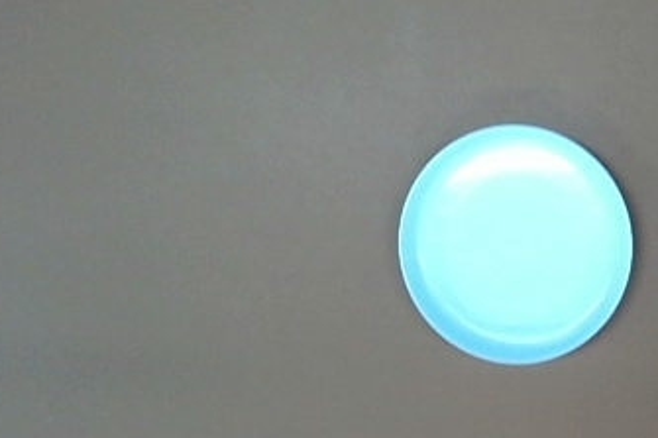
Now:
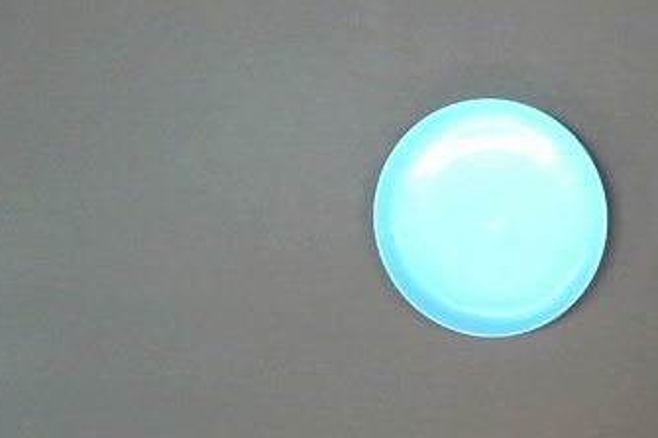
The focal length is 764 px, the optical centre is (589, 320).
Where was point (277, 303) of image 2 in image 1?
[299, 316]
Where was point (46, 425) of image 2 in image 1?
[67, 422]
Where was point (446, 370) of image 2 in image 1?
[464, 391]
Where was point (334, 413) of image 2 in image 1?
[351, 427]
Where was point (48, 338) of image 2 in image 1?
[73, 338]
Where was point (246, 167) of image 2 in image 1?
[275, 180]
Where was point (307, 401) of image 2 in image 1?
[324, 414]
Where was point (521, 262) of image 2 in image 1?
[544, 289]
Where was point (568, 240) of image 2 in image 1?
[592, 270]
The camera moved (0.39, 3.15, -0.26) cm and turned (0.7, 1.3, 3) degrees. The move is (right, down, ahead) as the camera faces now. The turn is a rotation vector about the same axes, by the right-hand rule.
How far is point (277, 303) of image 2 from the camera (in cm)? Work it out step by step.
Match in image 1: (299, 316)
Lens distortion: small
Corrected for the turn = (299, 316) rotated by (-0.7, -1.3, -3) degrees = (279, 341)
Shift in y = 341 - 303 = 38 px
Pixels from centre = 341 - 320 = 21 px
Depth = (focal length * move down - pixels from centre * move ahead) / shift = (764 * 3.15 - 21 * (-0.26)) / 38 = (2406.6 - (-5.46)) / 38 = 2412.06 / 38 = 63.5 cm
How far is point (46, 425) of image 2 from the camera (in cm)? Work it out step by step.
Match in image 1: (67, 422)
Lens distortion: too large to triangulate
Estimated depth: about 66.8 cm
